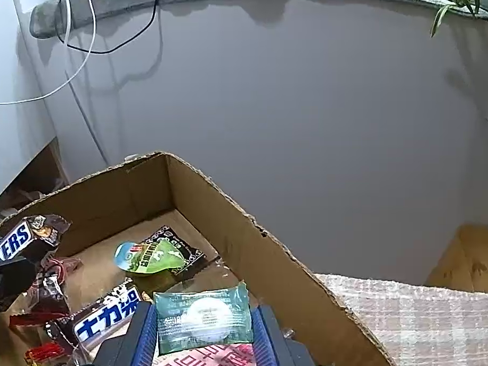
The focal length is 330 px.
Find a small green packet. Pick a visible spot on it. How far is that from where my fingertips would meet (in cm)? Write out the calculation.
Where the fingertips would meet: pixel (203, 320), depth: about 12.9 cm
Small green packet: pixel (202, 317), depth: about 11.8 cm
Ahead = object depth - fingertip depth = 11.8 - 12.9 = -1.1 cm
Right of the fingertips: about 0.0 cm
Down from the fingertips: about -0.4 cm
Distance = sqrt(ahead^2 + right^2 + down^2) = sqrt((-1.1)^2 + 0.0^2 + (-0.4)^2) = 1.2 cm
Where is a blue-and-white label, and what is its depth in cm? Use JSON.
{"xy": [108, 313], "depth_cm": 18.8}
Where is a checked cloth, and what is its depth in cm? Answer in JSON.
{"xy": [455, 335], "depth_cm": 18.0}
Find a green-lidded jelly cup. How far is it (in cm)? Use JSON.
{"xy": [145, 254], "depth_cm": 22.8}
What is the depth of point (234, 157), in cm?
62.2
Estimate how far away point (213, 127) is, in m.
0.59
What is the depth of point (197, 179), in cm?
23.5
